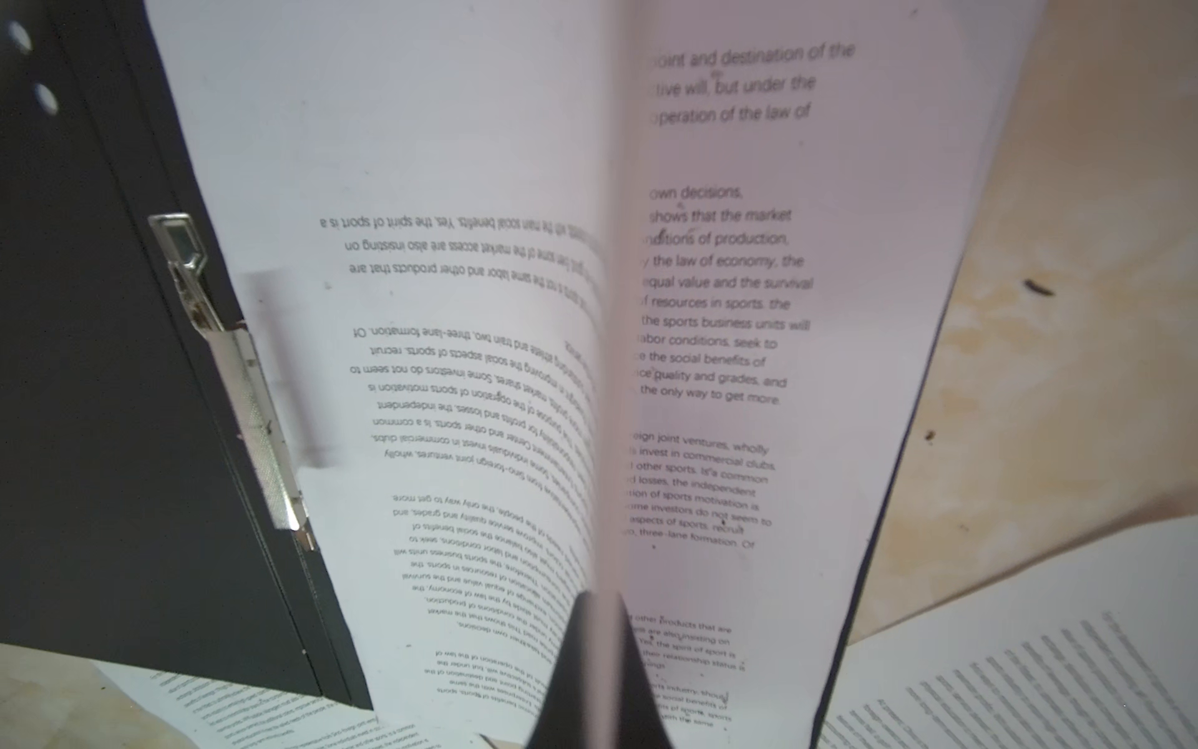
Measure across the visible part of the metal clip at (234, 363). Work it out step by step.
True size ~ 13.2 cm
Opposite edges: (173, 213), (311, 550)
Size in the image = sqrt((311 - 173)**2 + (550 - 213)**2) = 364 px
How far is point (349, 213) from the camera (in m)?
0.128
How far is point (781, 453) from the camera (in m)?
0.139
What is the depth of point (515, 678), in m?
0.201
